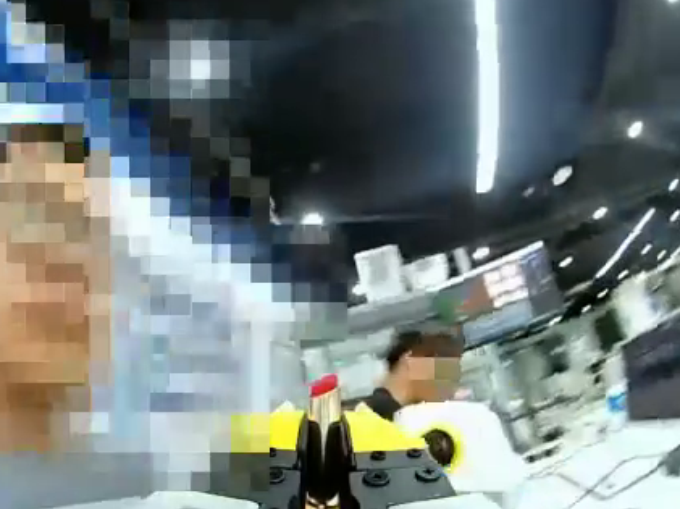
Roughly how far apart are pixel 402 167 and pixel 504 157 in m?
0.96

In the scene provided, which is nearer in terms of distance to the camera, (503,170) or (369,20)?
(369,20)

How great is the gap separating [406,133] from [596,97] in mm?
1852

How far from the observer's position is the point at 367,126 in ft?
7.75

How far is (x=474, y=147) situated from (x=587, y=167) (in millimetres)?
1516

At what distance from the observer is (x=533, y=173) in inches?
114.00

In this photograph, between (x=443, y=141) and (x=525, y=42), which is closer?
(x=525, y=42)

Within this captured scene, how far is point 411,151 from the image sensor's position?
102.33 inches

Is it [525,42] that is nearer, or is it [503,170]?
[525,42]

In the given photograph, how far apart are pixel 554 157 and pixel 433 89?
1.56 meters

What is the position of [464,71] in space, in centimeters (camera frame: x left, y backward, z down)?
(-87.4, -201.4, -126.4)

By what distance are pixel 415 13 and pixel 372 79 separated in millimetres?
552

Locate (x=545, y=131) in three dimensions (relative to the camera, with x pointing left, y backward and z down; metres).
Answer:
(-1.815, -2.468, -1.070)

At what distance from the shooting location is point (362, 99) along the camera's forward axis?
216.1 centimetres

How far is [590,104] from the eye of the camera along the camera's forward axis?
2.19 metres

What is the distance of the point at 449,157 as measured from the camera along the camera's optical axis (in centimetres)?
268.0

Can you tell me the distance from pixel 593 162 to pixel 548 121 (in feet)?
3.24

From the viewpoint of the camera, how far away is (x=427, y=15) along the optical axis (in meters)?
1.65

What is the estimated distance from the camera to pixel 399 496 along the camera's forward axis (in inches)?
2.43

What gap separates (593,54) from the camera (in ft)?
5.85

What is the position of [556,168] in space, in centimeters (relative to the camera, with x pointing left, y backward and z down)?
(-218.6, -285.6, -85.1)
